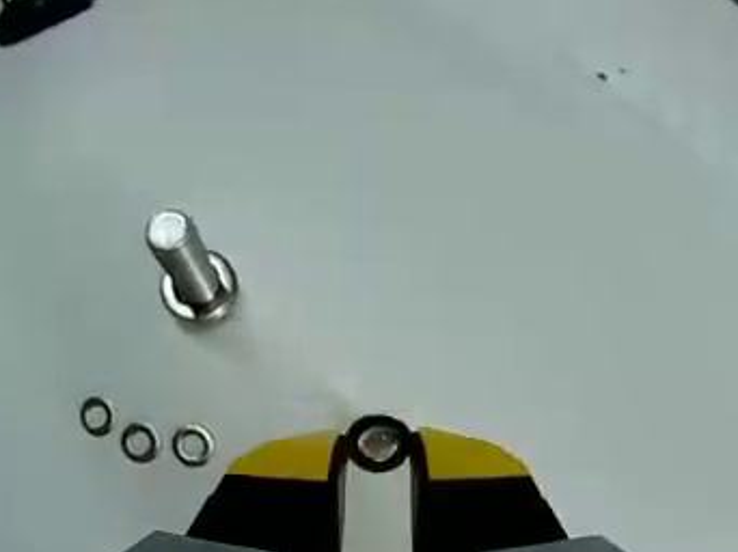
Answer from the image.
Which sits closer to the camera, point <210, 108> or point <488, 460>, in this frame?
Point <488, 460>.
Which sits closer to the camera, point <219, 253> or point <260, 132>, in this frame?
Point <219, 253>.
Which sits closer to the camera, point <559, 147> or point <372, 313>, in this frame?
Point <372, 313>.
